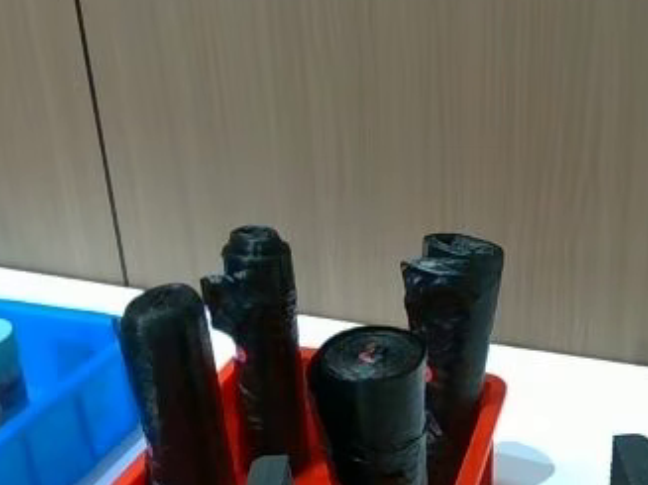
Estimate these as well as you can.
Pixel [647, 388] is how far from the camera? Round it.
Around 57 cm.
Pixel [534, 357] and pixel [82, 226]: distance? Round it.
Around 45 cm.
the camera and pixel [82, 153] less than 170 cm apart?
Yes.
